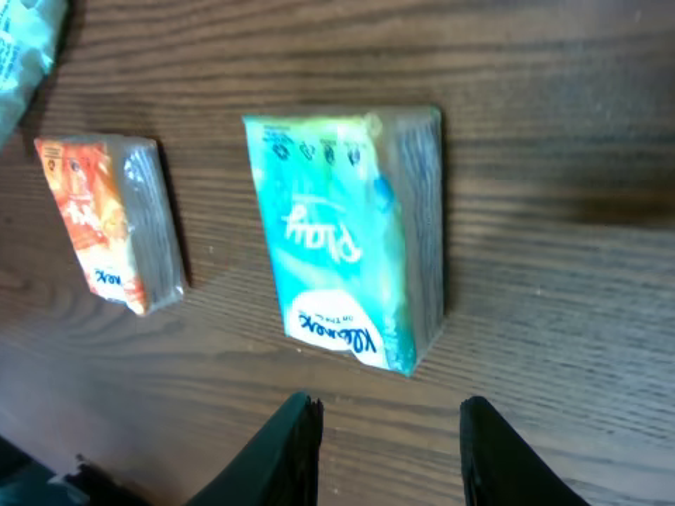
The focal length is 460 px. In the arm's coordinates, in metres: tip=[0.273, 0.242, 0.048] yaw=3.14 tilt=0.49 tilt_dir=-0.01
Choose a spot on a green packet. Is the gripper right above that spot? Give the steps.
Green packet: pixel (346, 162)
Where the gripper would land: (488, 297)
Error right in the picture ≈ -0.030 m
Error up in the picture ≈ 0.044 m
Picture right, in the arm's axes = (cos(yaw), sin(yaw)) = (cos(3.14), sin(3.14)) = (-1.000, 0.002)
Picture up, in the arm's axes = (-sin(yaw), cos(yaw)) = (-0.002, -1.000)
Move = error right × picture right + error up × picture up = -0.030 × (-1.000, 0.002) + 0.044 × (-0.002, -1.000) = (0.030, -0.044) m
New position = tip + move = (0.273, 0.242) + (0.030, -0.044) = (0.303, 0.198) m
Length of the move = √(0.030² + (-0.044)²) = 0.053 m
Lined up (within 0.02 m)? 0.053 ≥ 0.02, so no
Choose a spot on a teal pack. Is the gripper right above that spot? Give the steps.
Teal pack: pixel (6, 28)
Where the gripper would land: (488, 297)
Error right in the picture ≈ -0.200 m
Error up in the picture ≈ 0.078 m
Picture right, in the arm's axes = (cos(yaw), sin(yaw)) = (cos(3.14), sin(3.14)) = (-1.000, 0.002)
Picture up, in the arm's axes = (-sin(yaw), cos(yaw)) = (-0.002, -1.000)
Move = error right × picture right + error up × picture up = -0.200 × (-1.000, 0.002) + 0.078 × (-0.002, -1.000) = (0.200, -0.078) m
New position = tip + move = (0.273, 0.242) + (0.200, -0.078) = (0.473, 0.164) m
Length of the move = √(0.200² + (-0.078)²) = 0.215 m
Lined up (within 0.02 m)? 0.215 ≥ 0.02, so no
